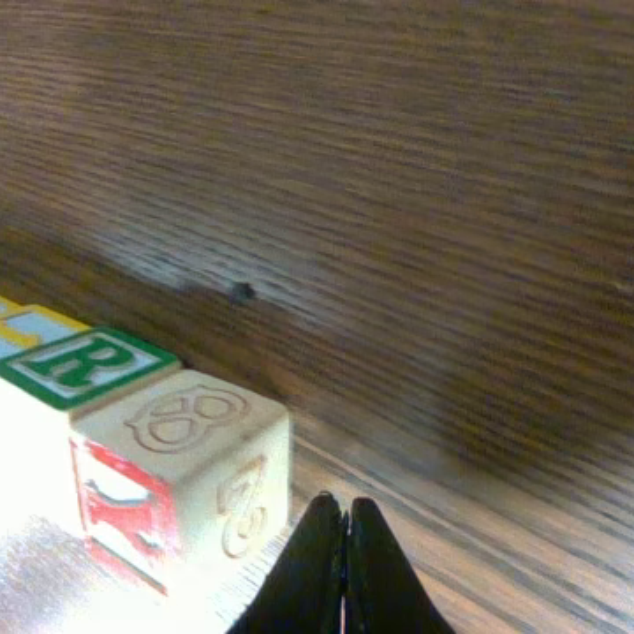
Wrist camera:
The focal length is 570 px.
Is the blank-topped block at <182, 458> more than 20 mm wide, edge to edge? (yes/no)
yes
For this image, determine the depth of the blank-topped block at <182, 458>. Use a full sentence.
Seen from the camera, the blank-topped block at <182, 458> lies at a depth of 97 mm.
